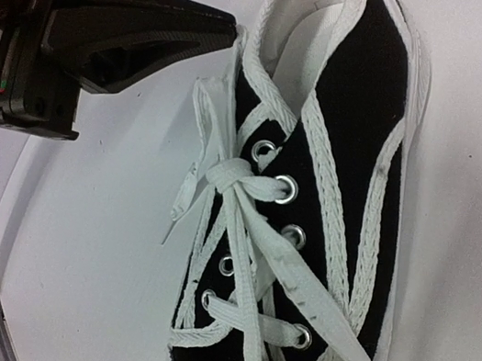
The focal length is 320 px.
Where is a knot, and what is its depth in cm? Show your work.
Pixel: (229, 171)
Edges: (211, 184), (248, 162)
Size in the image = √((248 − 211)² + (184 − 162)²) = 43 px
True size ≈ 1.3 cm
Distance = focal length × true size / size in the image = 320 × 1.3 / 43 = 9.7 cm
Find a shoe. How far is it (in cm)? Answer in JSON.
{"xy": [281, 327], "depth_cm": 9.1}
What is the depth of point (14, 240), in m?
0.35
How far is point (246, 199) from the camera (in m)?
0.09
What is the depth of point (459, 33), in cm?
14.0
